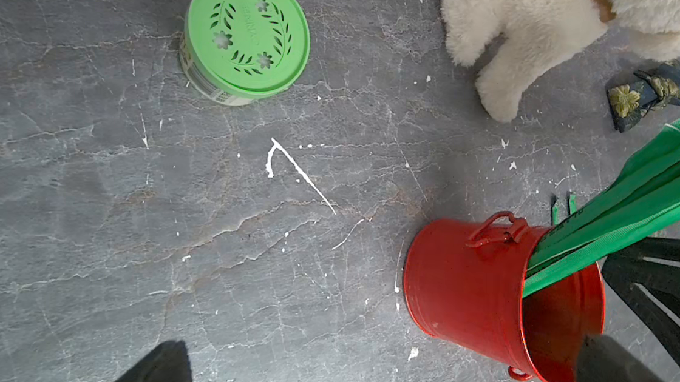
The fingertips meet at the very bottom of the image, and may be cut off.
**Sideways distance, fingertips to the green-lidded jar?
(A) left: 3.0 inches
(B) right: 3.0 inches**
A

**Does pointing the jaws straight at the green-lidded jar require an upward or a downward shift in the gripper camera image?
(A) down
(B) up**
B

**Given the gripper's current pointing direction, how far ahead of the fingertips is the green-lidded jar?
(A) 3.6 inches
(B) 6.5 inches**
B

